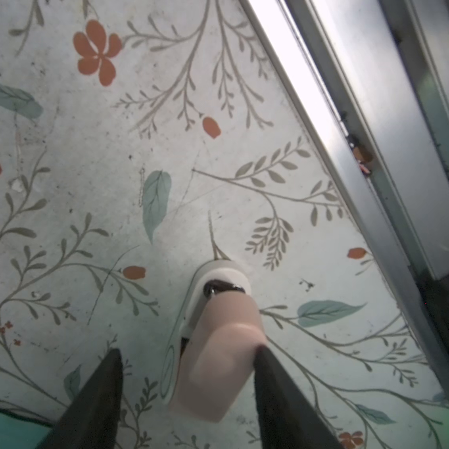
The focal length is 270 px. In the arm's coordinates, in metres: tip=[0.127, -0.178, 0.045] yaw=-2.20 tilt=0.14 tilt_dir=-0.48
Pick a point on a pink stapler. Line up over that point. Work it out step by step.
Pink stapler: pixel (217, 364)
Going straight down, the gripper lands at: (185, 345)
Error right in the image: about 0.011 m
Error up in the image: about -0.002 m
Image right, in the arm's axes = (cos(yaw), sin(yaw)) = (cos(-2.20), sin(-2.20)) = (-0.589, -0.808)
Image up, in the arm's axes = (-sin(yaw), cos(yaw)) = (0.808, -0.589)
Move = error right * image right + error up * image up = 0.011 * (-0.589, -0.808) + (-0.002) * (0.808, -0.589) = (-0.008, -0.008) m
Goal = tip + move = (0.127, -0.178) + (-0.008, -0.008) = (0.119, -0.186) m
Distance to move = sqrt((-0.008)^2 + (-0.008)^2) = 0.011 m
Lined up to begin with (within 0.02 m)? 0.011 < 0.02, so yes
